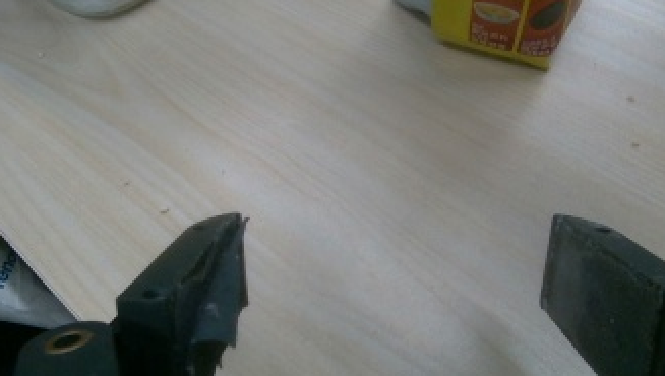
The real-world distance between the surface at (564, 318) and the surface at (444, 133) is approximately 0.085 m.
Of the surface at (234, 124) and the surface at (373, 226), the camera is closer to the surface at (373, 226).
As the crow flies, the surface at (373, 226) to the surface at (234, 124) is 0.067 m.
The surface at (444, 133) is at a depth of 0.157 m.
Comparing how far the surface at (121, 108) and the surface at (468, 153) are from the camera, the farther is the surface at (121, 108).
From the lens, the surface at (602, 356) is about 0.075 m away.
